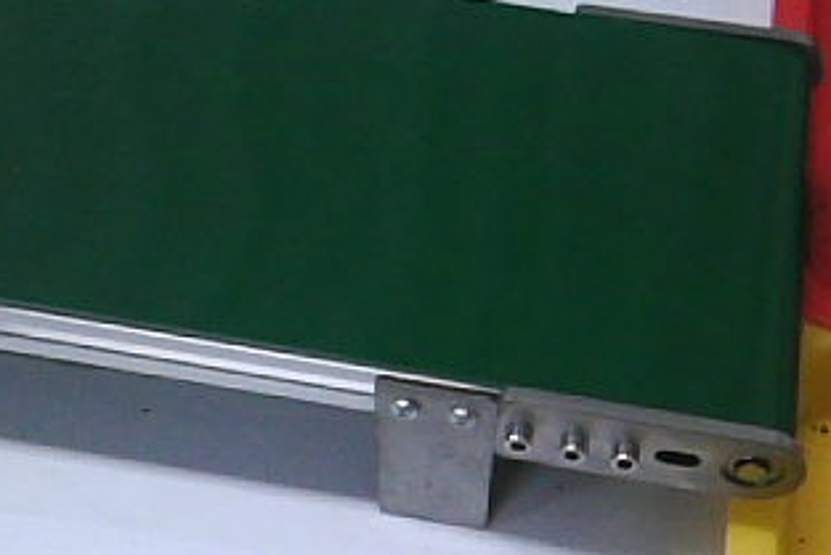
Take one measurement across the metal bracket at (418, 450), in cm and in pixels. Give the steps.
Physical size ≈ 3.2 cm
Opposite edges: (380, 447), (491, 457)
Size in pixels = √((491 − 380)² + (457 − 447)²) = 111 px
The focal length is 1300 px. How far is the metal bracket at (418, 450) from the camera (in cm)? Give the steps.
Distance from the camera = focal length × physical size ÷ size in pixels = 1300 × 3.2 ÷ 111 = 37.5 cm
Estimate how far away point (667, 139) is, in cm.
39.1
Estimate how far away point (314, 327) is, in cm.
34.9
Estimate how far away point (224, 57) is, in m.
0.402
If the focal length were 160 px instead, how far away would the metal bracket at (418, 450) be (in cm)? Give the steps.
Distance from the camera = focal length × physical size ÷ size in pixels = 160 × 3.2 ÷ 111 = 4.6 cm
